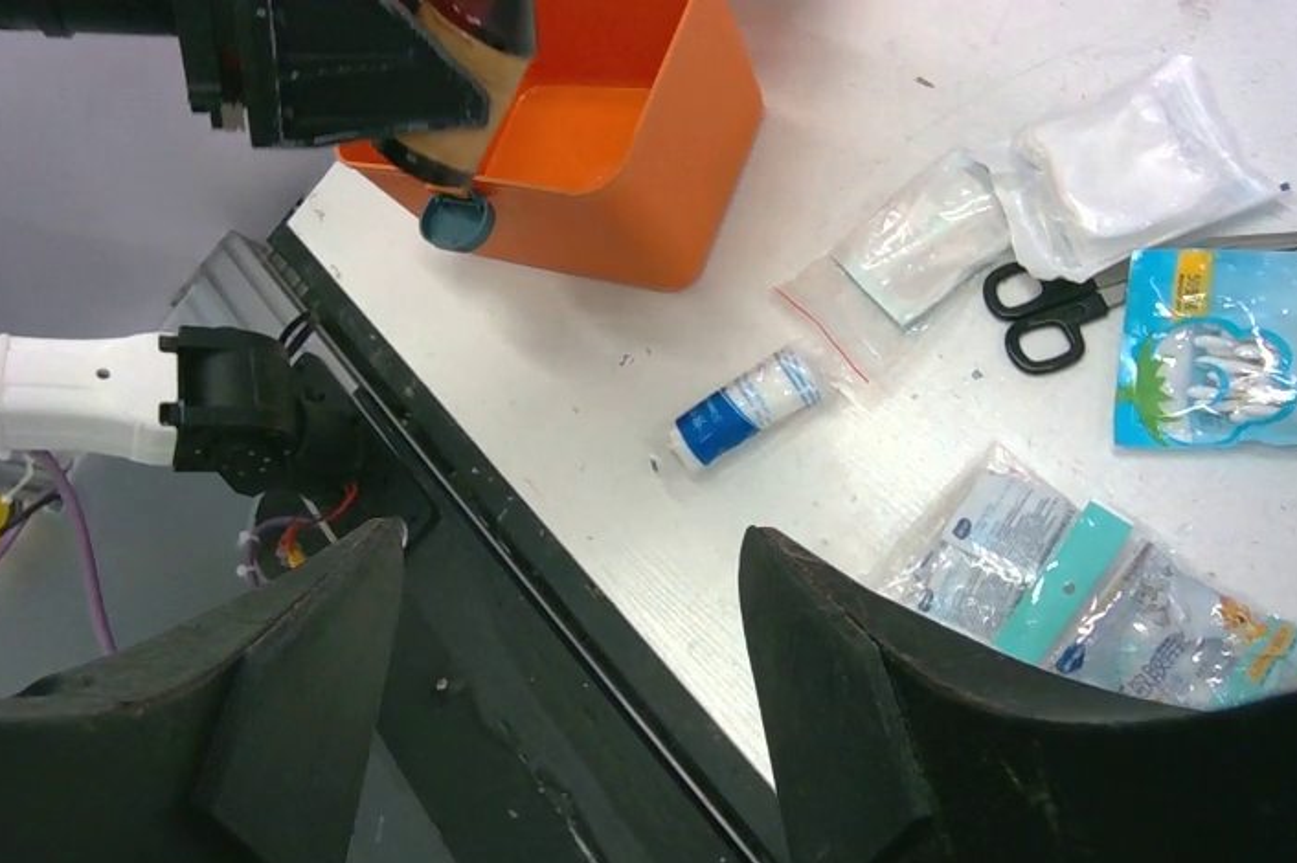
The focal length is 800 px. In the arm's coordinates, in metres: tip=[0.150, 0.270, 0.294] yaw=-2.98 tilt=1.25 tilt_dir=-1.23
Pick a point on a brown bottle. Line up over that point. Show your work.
Brown bottle: pixel (495, 56)
Going straight down, the gripper lands at: (848, 646)
Error right in the picture ≈ -0.061 m
Error up in the picture ≈ 0.190 m
Picture right, in the arm's axes = (cos(yaw), sin(yaw)) = (cos(-2.98), sin(-2.98)) = (-0.987, -0.161)
Picture up, in the arm's axes = (-sin(yaw), cos(yaw)) = (0.161, -0.987)
Move = error right * picture right + error up * picture up = -0.061 * (-0.987, -0.161) + 0.190 * (0.161, -0.987) = (0.091, -0.178) m
Target = tip + move = (0.150, 0.270) + (0.091, -0.178) = (0.241, 0.092) m
Length of the move = sqrt(0.091^2 + (-0.178)^2) = 0.200 m
Lined up already (within 0.02 m)? 0.200 >= 0.02, so no
